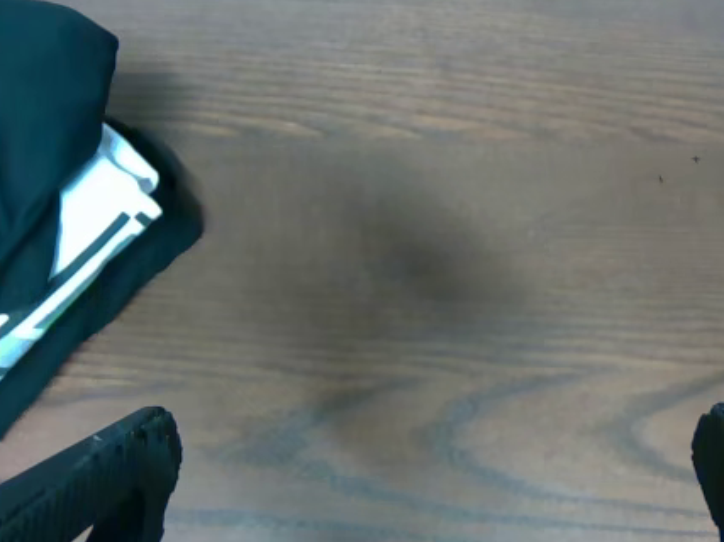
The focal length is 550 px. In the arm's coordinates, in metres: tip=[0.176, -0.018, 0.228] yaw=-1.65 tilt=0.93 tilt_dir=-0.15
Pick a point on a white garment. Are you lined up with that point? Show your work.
White garment: at (109, 207)
Where the gripper would land if it went straight down: (395, 493)
Error right in the image ~ -0.154 m
Error up in the image ~ 0.127 m
Image right, in the arm's axes = (cos(yaw), sin(yaw)) = (cos(-1.65), sin(-1.65)) = (-0.079, -0.997)
Image up, in the arm's axes = (-sin(yaw), cos(yaw)) = (0.997, -0.079)
Move = error right * image right + error up * image up = -0.154 * (-0.079, -0.997) + 0.127 * (0.997, -0.079) = (0.139, 0.144) m
New position = tip + move = (0.176, -0.018) + (0.139, 0.144) = (0.315, 0.126) m
Length of the move = sqrt(0.139**2 + 0.144**2) = 0.200 m
Lined up (within 0.02 m)? 0.200 >= 0.02, so no
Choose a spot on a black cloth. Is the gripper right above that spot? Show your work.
Black cloth: at (4, 60)
Where the gripper would land if it went straight down: (395, 493)
Error right in the image ~ -0.200 m
Error up in the image ~ 0.182 m
Image right, in the arm's axes = (cos(yaw), sin(yaw)) = (cos(-1.65), sin(-1.65)) = (-0.079, -0.997)
Image up, in the arm's axes = (-sin(yaw), cos(yaw)) = (0.997, -0.079)
Move = error right * image right + error up * image up = -0.200 * (-0.079, -0.997) + 0.182 * (0.997, -0.079) = (0.197, 0.185) m
New position = tip + move = (0.176, -0.018) + (0.197, 0.185) = (0.373, 0.167) m
Length of the move = sqrt(0.197**2 + 0.185**2) = 0.270 m
Lined up (within 0.02 m)? 0.270 >= 0.02, so no
